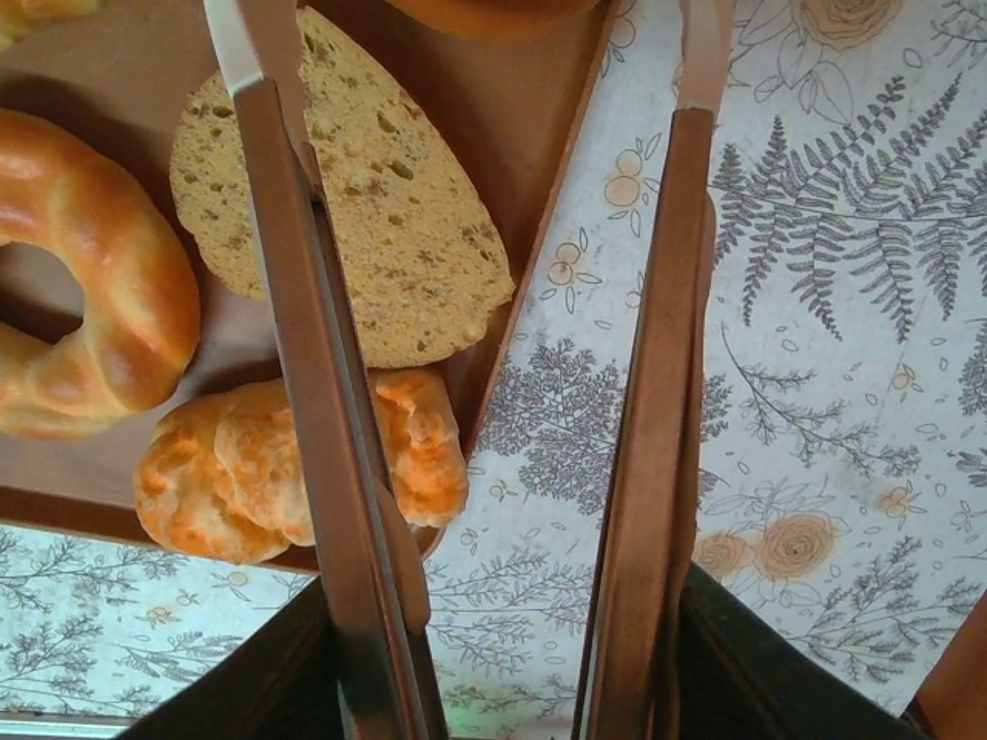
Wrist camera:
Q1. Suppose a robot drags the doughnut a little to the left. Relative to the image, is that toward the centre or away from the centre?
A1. away from the centre

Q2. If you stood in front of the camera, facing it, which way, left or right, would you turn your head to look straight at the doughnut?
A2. right

